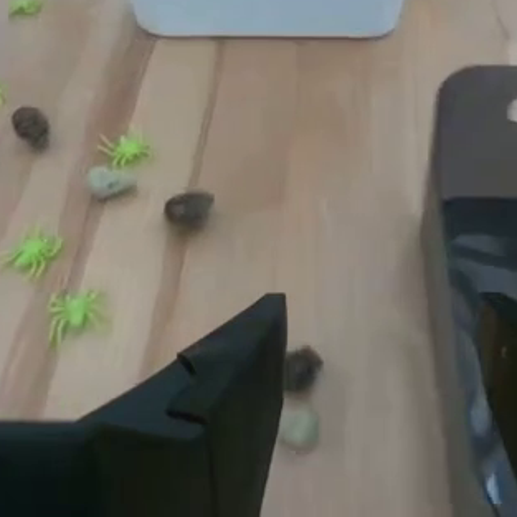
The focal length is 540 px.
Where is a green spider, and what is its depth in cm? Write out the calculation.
Pixel: (75, 308)
Opposite edges: (52, 320), (101, 313)
Apparent size = sqrt((101 - 52)^2 + (320 - 313)^2) = 49 px
Actual size: about 2.2 cm
Depth = focal length * actual size / apparent size = 540 * 2.2 / 49 = 24.2 cm
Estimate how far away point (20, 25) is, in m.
0.366
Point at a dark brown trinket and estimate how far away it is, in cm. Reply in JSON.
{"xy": [30, 121], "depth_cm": 29.7}
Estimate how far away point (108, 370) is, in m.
0.235
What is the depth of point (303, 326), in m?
0.248
